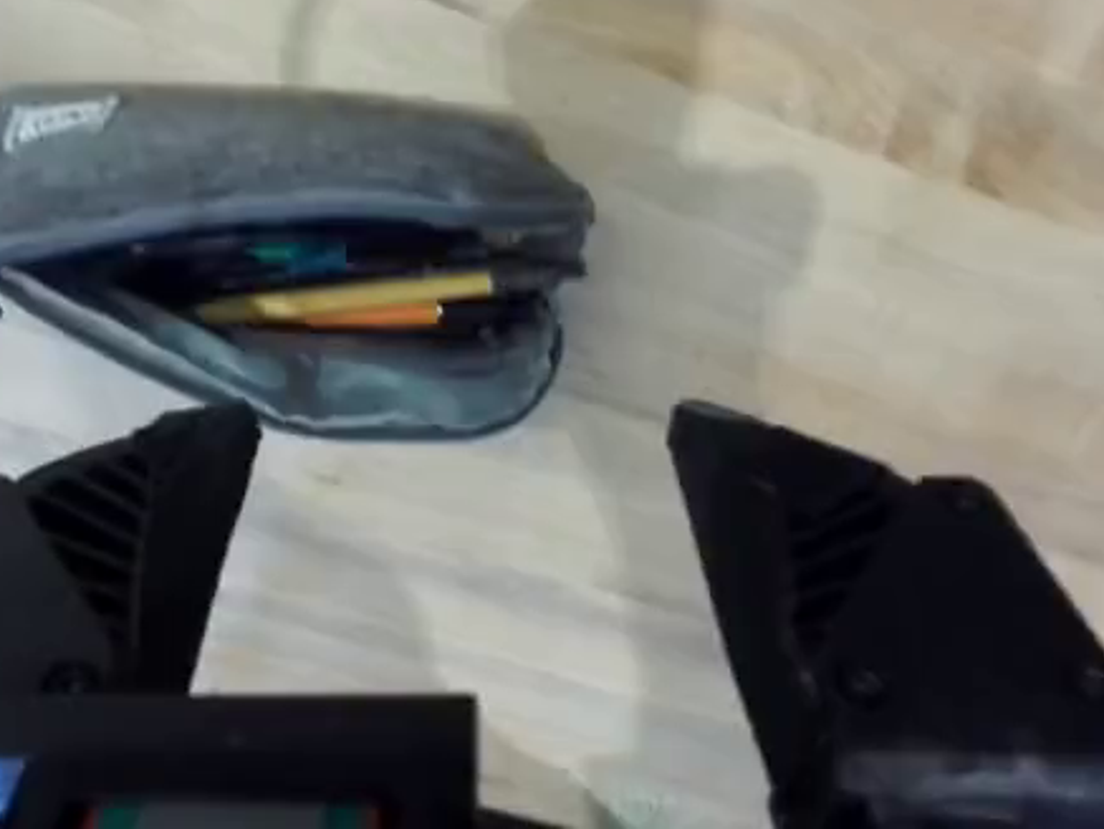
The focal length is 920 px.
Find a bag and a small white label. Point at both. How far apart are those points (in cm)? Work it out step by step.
Bag: pixel (102, 185), depth ≈ 28.0 cm
Small white label: pixel (39, 122), depth ≈ 31.6 cm
Offset across the image ≈ 4.6 cm
Depth offset = 31.6 - 28.0 = 3.6 cm
Straight-line distance = sqrt(offset across the image^2 + depth offset^2) = sqrt(4.6^2 + 3.6^2) = 5.8 cm
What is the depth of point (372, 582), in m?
0.44
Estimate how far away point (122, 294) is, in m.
0.31
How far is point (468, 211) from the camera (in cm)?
27.6
